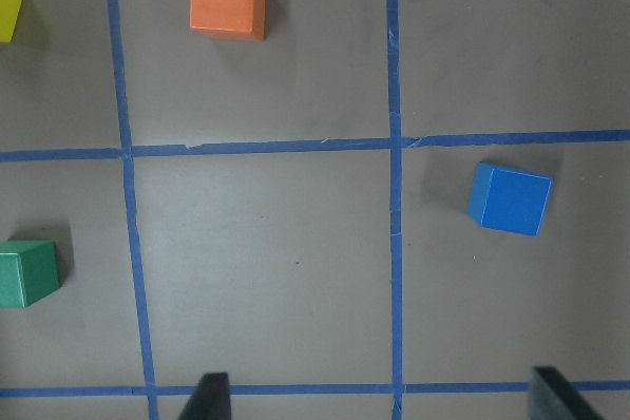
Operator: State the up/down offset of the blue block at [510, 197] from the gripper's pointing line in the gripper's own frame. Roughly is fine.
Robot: Up: 4cm.
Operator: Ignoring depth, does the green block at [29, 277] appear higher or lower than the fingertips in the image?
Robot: Higher.
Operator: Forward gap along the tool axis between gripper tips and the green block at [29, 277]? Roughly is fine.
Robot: ~27cm.
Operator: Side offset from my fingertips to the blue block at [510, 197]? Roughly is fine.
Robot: Right: 12cm.
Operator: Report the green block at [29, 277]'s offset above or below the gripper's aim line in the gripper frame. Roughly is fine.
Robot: Down: 4cm.
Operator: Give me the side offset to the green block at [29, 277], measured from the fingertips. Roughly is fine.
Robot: Left: 29cm.
